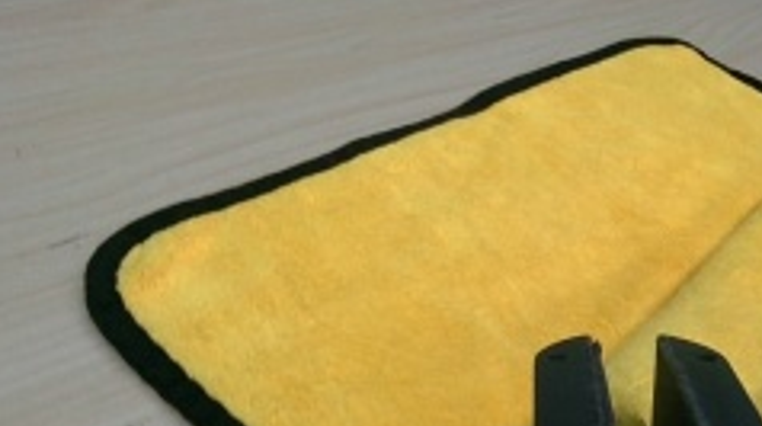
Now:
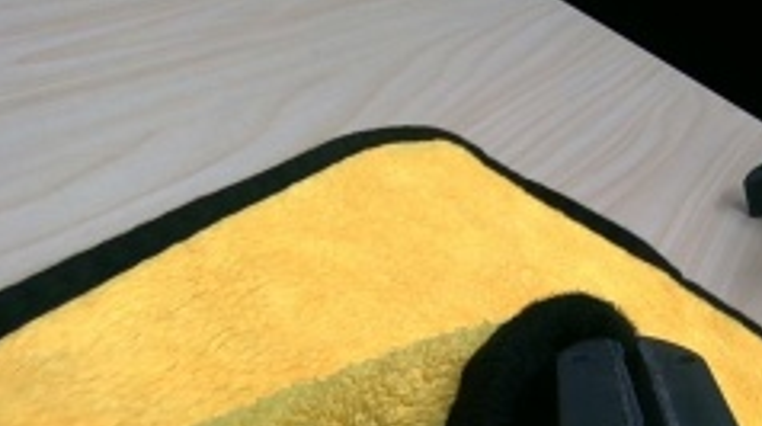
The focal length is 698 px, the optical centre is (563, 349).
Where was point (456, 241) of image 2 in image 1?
[719, 121]
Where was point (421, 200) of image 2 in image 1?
[699, 99]
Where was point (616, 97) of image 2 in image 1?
out of view
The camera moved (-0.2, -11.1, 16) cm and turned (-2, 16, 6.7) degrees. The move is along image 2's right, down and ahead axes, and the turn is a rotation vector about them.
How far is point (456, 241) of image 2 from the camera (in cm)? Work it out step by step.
Match in image 1: (719, 121)
Lens distortion: small
With the camera's turn undone = (719, 121) rotated by (2, -16, -6.7) degrees = (494, 93)
Shift in y = 93 - 241 = -148 px
Pixels from centre = 93 - 349 = -256 px
Depth = (focal length · move down - pixels from centre · move ahead) / shift = (698 · (-11.1) - (-256) · 16) / (-148) = (-7747.8 - (-4096)) / (-148) = -3651.8 / (-148) = 24.7 cm
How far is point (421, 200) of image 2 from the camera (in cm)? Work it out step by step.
Match in image 1: (699, 99)
Lens distortion: small
With the camera's turn undone = (699, 99) rotated by (2, -16, -6.7) degrees = (472, 71)
Shift in y = 71 - 200 = -129 px
Pixels from centre = 71 - 349 = -278 px
Depth = (focal length · move down - pixels from centre · move ahead) / shift = (698 · (-11.1) - (-278) · 16) / (-129) = (-7747.8 - (-4448)) / (-129) = -3299.8 / (-129) = 25.6 cm
